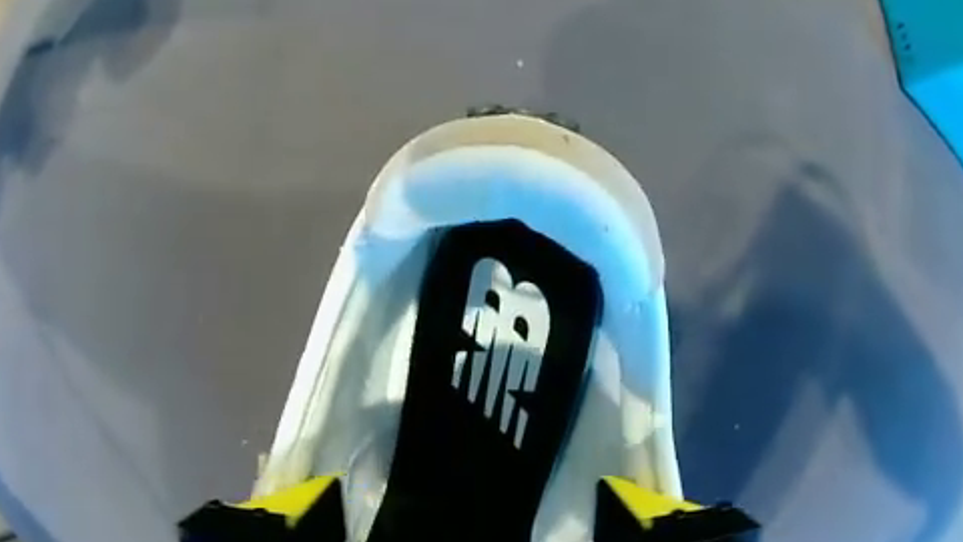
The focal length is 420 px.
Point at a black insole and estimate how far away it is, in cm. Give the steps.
Pixel: (508, 306)
Edge pixels: (399, 438), (553, 465)
Apparent size = sqrt((553 - 399)^2 + (465 - 438)^2) = 156 px
True size ≈ 5.3 cm
Depth = focal length * true size / apparent size = 420 * 5.3 / 156 = 14.3 cm
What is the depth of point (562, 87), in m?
0.166
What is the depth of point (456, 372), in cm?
13.7
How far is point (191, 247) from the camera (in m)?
0.176
